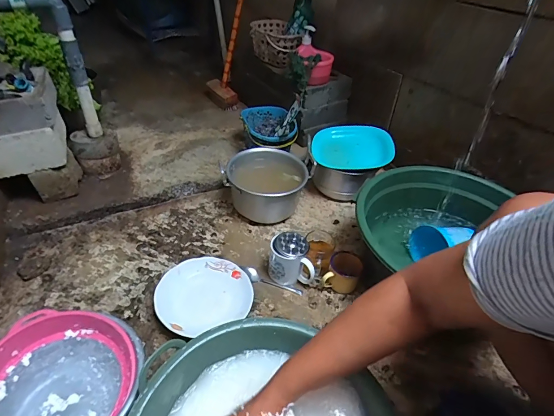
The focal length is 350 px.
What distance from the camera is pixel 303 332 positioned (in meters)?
0.568

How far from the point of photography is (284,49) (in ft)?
3.897

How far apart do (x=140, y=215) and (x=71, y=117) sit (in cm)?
36.9

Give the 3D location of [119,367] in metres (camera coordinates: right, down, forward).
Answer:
(-0.259, 0.263, 0.573)

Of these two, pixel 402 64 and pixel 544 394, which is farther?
pixel 402 64

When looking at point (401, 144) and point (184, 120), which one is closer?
point (401, 144)

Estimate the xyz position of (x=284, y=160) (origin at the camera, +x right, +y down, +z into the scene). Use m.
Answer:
(0.021, -0.135, 0.985)

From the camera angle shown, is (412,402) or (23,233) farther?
(23,233)

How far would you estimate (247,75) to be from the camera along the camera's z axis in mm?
1376

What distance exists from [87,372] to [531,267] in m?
0.615

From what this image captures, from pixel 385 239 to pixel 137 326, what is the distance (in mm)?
582

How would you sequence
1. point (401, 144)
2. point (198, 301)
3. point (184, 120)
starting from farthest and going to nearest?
point (184, 120) > point (401, 144) > point (198, 301)

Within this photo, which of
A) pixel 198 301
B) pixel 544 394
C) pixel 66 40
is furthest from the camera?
pixel 66 40

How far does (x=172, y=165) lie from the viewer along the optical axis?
3.524 ft

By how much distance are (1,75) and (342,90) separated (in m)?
0.934

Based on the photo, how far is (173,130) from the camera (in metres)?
1.228

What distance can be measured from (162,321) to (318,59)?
857 mm

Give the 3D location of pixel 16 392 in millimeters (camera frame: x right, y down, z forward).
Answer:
(-392, 278, 523)

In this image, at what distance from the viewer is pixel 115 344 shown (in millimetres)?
592

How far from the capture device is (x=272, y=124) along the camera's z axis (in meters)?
1.171

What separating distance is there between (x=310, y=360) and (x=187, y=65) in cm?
167.9

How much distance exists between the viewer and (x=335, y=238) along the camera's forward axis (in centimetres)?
91.1

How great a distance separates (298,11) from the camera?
49.19 inches
